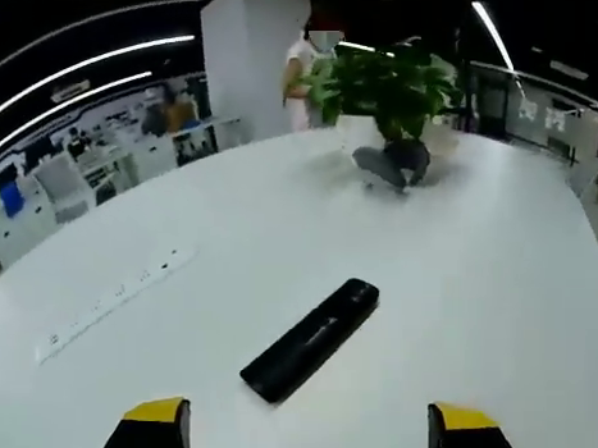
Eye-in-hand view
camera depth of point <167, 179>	0.758 meters
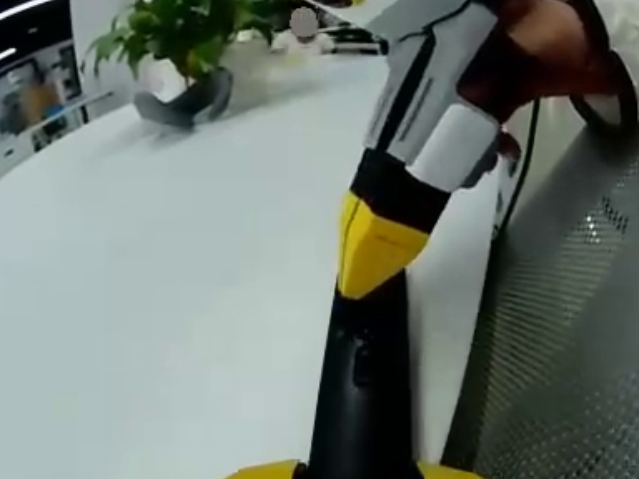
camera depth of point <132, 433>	0.131 meters
